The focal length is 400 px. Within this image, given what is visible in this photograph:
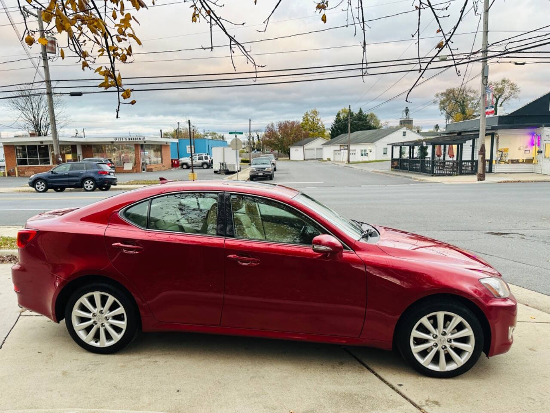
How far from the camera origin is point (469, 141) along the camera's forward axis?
3503 centimetres

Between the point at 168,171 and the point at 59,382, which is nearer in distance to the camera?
the point at 59,382

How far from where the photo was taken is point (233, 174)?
36594 millimetres

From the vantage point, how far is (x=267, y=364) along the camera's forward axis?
3.47 m

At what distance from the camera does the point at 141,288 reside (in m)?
3.51

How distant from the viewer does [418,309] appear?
324cm

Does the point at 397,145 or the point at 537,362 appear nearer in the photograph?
the point at 537,362

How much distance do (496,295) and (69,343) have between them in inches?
152

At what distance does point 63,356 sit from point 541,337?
15.0ft

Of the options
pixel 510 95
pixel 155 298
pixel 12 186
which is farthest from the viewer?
pixel 510 95

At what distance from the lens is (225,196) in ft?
12.0

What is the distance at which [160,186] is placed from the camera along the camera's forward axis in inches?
153

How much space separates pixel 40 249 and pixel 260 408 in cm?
243

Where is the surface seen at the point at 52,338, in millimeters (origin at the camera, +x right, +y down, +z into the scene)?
(-2187, 1300, 3943)

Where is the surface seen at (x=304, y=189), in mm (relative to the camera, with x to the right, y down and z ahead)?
(1607, -903, 21891)

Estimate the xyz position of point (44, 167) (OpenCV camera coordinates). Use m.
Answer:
(-22.95, -3.91, 39.84)

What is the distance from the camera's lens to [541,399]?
2.97 meters

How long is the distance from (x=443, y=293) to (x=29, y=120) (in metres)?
64.1

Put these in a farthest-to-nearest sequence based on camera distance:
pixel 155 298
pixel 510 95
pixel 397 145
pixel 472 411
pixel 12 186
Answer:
1. pixel 510 95
2. pixel 397 145
3. pixel 12 186
4. pixel 155 298
5. pixel 472 411

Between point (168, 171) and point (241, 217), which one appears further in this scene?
point (168, 171)

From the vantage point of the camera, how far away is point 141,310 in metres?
3.54

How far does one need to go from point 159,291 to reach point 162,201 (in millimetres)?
818

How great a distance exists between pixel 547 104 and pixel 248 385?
35408mm
